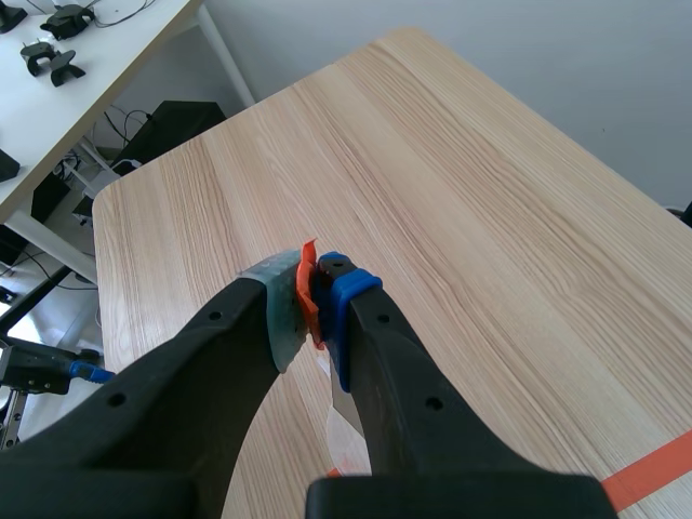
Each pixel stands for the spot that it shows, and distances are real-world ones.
If I drew a straight line from pixel column 53, row 191 to pixel column 641, row 203, how long would it be?

89.4 inches

how far away is pixel column 34, row 330 from the camera in this shot

62.3 inches

Judging from the image, how far is pixel column 314, row 197 from pixel column 643, row 298?

14.8 inches

